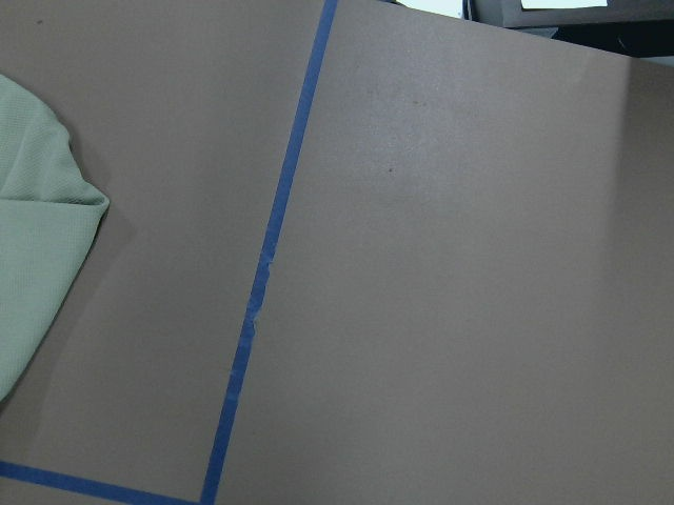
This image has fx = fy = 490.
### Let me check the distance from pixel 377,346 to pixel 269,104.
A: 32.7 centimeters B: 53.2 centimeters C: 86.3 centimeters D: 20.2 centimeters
D

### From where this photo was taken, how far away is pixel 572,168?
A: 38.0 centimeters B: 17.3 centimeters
A

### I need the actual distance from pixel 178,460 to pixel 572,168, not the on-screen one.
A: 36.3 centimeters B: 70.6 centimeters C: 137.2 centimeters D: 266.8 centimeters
A

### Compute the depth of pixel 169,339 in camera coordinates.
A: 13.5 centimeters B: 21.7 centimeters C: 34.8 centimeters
C

